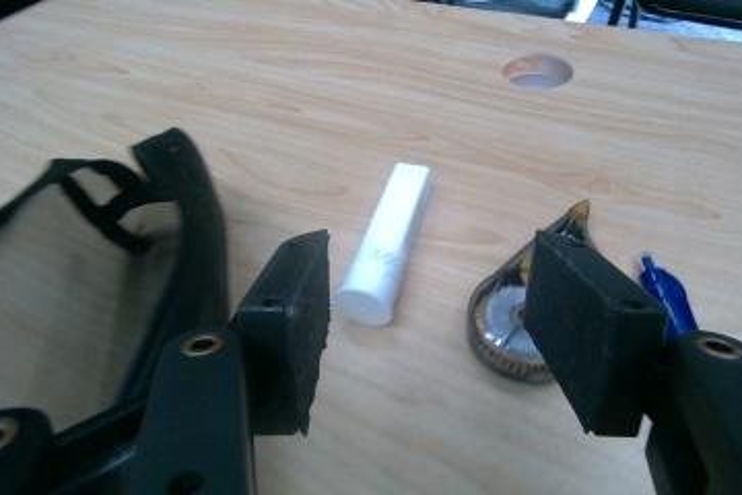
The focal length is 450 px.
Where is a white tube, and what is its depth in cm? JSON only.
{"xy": [386, 242], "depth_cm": 20.4}
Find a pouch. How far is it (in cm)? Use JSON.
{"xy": [104, 269], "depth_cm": 24.0}
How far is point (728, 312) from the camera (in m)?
0.193
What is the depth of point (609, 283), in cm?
7.8
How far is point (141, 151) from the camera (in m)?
0.200
